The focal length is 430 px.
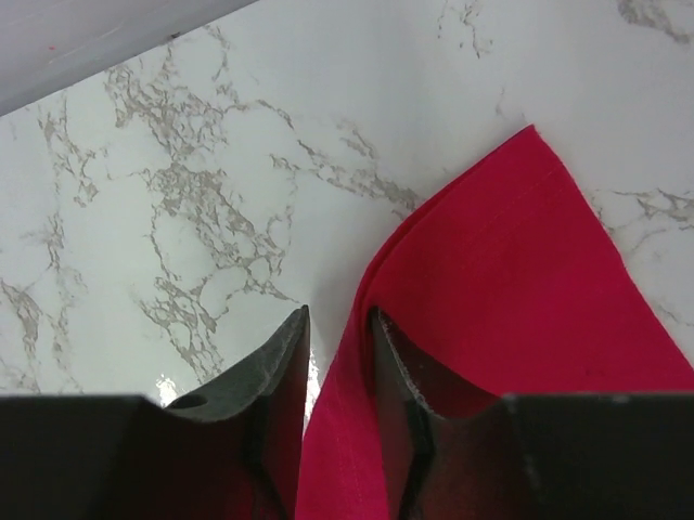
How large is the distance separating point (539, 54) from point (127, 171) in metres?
0.160

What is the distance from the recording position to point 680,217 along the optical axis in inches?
5.26

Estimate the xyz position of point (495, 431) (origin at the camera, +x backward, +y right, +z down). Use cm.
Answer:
(-3.6, 1.3, 1.5)

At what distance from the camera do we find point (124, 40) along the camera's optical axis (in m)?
0.165

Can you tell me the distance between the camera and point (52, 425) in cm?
3.3

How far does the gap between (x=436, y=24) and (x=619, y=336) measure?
120 millimetres

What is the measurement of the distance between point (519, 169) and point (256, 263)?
0.100m

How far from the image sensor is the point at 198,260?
169 millimetres

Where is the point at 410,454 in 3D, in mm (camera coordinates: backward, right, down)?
(-61, 10, 28)

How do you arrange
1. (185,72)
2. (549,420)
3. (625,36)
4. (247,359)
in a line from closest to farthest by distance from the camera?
(549,420)
(247,359)
(625,36)
(185,72)

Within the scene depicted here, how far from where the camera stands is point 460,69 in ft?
0.470

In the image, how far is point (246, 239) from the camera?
164mm

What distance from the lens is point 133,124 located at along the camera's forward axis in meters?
0.170

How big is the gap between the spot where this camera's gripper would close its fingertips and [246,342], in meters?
0.043

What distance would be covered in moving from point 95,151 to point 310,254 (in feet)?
0.332

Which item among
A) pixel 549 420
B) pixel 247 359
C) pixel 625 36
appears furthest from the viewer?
pixel 625 36

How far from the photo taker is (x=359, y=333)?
15.2cm

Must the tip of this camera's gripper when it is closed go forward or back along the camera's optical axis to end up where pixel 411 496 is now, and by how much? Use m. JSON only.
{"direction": "back", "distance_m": 0.080}

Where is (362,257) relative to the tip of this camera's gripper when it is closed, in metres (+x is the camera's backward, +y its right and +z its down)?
(-0.006, 0.008, -0.022)

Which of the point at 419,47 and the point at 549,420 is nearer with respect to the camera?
the point at 549,420

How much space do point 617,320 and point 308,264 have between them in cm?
10.6

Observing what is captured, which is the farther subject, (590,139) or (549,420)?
(590,139)

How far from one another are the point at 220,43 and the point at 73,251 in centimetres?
10.7

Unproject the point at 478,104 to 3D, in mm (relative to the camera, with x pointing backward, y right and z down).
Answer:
(-143, 45, -53)

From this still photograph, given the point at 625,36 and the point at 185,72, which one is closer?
the point at 625,36

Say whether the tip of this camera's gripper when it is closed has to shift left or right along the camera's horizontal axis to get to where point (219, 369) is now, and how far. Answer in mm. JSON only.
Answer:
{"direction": "left", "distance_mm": 49}

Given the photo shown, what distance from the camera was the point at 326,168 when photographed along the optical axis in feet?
0.509
